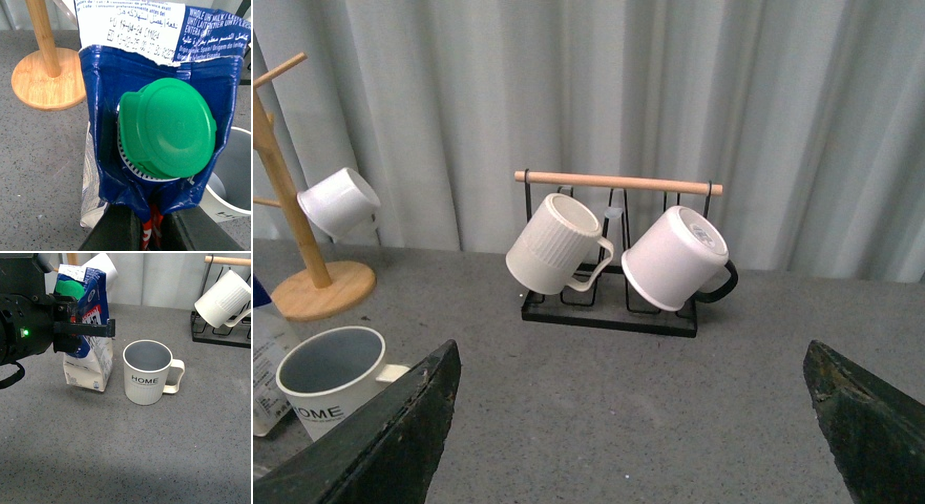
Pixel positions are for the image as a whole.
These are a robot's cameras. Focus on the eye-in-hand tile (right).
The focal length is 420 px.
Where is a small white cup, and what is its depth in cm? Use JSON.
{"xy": [340, 202], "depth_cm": 51.4}
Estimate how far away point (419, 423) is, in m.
0.079
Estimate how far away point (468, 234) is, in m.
0.706
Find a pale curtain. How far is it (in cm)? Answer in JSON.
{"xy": [569, 85], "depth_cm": 58.7}
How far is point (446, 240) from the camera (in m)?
0.700
